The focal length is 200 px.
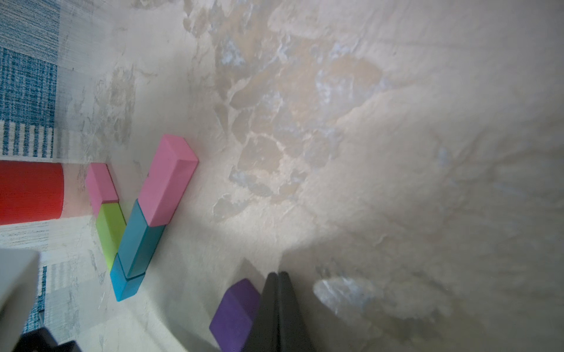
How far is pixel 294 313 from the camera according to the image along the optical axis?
7.0 cm

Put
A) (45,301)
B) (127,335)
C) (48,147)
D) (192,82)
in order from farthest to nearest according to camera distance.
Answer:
(48,147), (45,301), (127,335), (192,82)

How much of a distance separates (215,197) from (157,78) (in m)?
0.126

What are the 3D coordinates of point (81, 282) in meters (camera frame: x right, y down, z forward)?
(-0.296, 0.151, 0.296)

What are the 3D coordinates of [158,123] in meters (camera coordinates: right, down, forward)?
(-0.107, -0.043, 0.176)

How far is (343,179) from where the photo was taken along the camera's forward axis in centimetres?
8.5

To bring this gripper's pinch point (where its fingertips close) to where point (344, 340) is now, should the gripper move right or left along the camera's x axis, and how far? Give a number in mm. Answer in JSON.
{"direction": "right", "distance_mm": 27}

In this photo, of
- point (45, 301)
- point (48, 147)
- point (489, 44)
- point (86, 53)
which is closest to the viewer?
point (489, 44)

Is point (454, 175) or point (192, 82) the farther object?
point (192, 82)

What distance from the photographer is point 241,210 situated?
11.8 centimetres

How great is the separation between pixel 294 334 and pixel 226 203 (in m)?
0.080

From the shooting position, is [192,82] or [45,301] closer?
[192,82]

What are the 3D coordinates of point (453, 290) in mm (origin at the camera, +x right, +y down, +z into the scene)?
(57, 35, 65)

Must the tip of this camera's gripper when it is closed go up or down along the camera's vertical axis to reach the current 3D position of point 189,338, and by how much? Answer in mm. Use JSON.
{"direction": "down", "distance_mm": 60}

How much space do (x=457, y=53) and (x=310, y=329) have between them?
0.384 feet

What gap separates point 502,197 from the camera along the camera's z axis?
2.32 inches

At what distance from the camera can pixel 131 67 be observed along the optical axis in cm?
20.9

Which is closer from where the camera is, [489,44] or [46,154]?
[489,44]

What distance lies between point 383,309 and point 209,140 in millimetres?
127

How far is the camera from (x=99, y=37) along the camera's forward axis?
0.271 meters

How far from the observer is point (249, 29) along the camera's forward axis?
0.383 ft

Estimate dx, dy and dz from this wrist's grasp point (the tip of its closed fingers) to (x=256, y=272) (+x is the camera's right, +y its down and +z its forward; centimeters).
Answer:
(-1.3, 0.0, 1.5)

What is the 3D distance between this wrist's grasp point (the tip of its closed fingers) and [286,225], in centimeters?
2.7

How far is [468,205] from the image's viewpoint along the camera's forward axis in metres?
0.063

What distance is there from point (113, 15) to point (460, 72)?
35.2cm

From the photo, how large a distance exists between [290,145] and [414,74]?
0.056 m

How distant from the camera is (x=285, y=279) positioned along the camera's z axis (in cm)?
8.8
